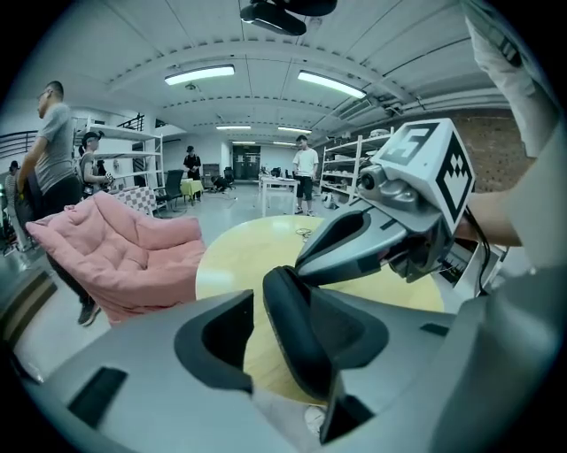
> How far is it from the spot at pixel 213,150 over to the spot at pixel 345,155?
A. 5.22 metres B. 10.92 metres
A
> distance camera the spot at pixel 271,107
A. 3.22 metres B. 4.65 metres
A
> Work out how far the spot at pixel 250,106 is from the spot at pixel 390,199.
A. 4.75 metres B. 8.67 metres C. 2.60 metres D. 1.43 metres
A
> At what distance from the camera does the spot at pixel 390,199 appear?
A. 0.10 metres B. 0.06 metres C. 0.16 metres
A
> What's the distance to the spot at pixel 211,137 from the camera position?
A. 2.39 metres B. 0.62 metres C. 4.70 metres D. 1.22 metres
C
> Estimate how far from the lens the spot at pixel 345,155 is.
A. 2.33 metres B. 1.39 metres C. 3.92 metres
C
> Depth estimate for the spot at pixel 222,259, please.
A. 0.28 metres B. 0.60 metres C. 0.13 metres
A
